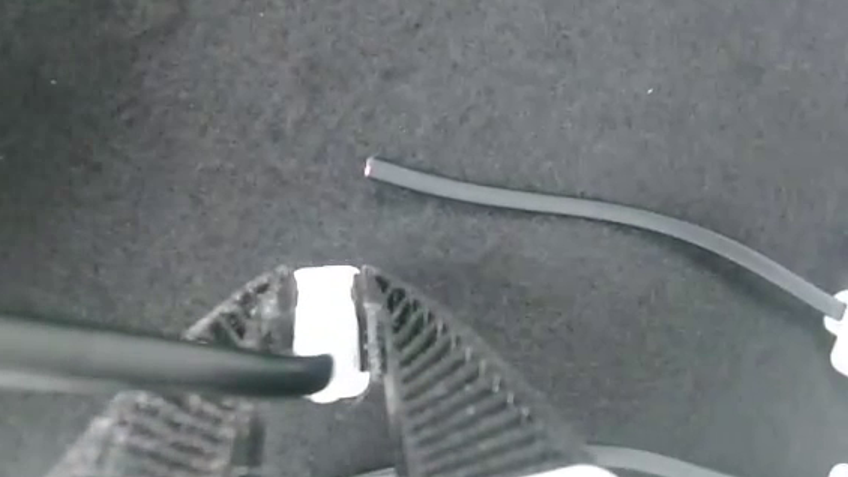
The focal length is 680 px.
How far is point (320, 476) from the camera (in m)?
0.161
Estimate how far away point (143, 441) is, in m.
0.085
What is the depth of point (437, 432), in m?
0.089
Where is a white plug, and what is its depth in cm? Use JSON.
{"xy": [326, 329], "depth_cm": 11.8}
